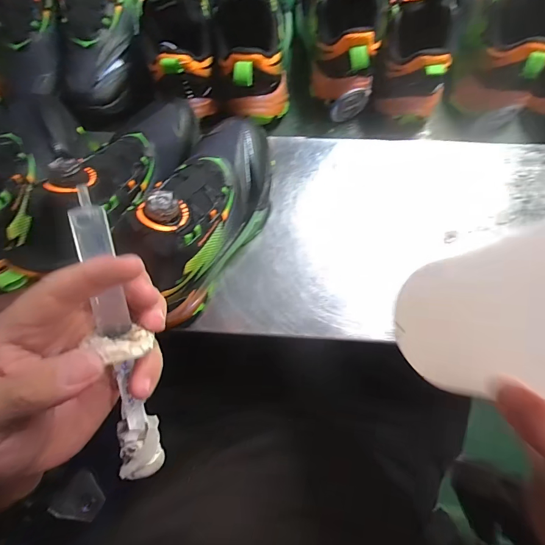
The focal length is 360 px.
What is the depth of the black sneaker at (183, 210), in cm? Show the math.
Edges: (121, 254), (255, 123)
True span across the view: about 18.3 cm
Span in pixels = sqrt((255 - 121)^2 + (254 - 123)^2) = 187 px
Depth = focal length * true span / span in pixels = 360 * 18.3 / 187 = 35.2 cm
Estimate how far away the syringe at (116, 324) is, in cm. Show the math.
Edges: (86, 188), (145, 478)
True span across the view: about 16.1 cm
Span in pixels = sqrt((145 - 86)^2 + (478 - 188)^2) = 296 px
Depth = focal length * true span / span in pixels = 360 * 16.1 / 296 = 19.6 cm
